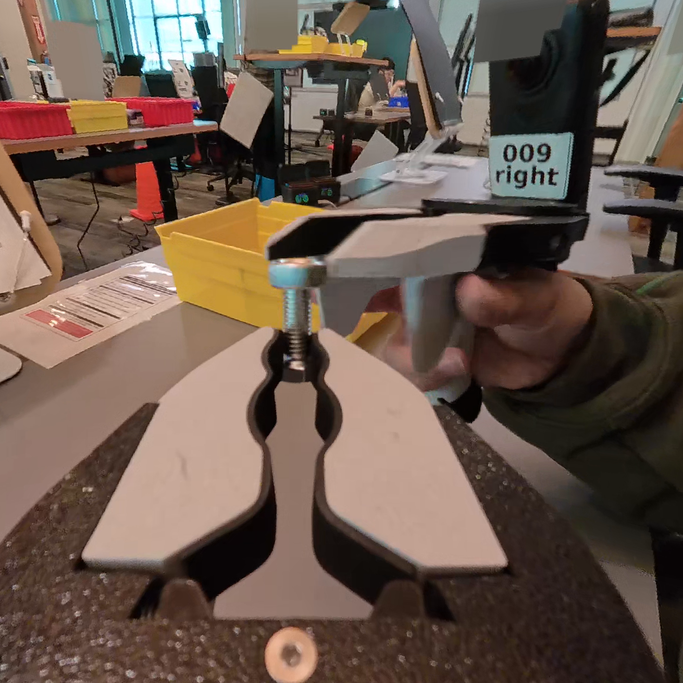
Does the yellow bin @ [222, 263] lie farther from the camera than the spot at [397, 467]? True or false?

true

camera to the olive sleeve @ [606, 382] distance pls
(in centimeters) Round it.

approximately 25 centimeters

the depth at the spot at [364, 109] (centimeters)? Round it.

approximately 447 centimeters

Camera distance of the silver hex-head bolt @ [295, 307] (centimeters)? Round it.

approximately 13 centimeters

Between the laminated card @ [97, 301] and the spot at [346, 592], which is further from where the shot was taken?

the laminated card @ [97, 301]

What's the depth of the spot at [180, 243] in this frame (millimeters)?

approximately 516 millimeters

